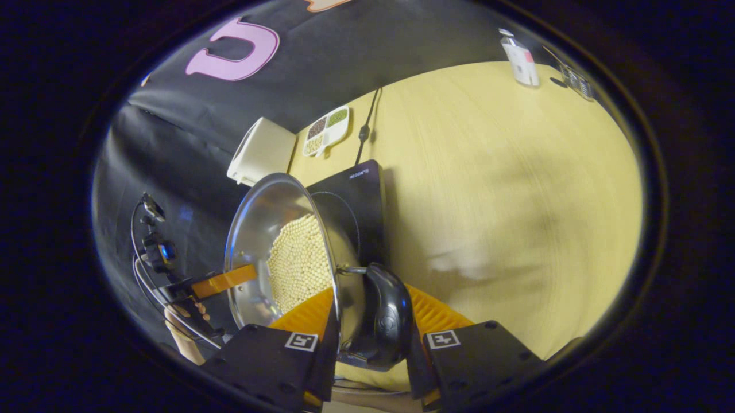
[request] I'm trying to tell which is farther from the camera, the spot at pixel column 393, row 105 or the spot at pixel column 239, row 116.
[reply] the spot at pixel column 239, row 116
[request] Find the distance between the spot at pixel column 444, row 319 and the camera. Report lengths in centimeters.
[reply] approximately 7.5 centimeters
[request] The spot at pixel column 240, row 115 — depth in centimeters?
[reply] approximately 32.0 centimeters
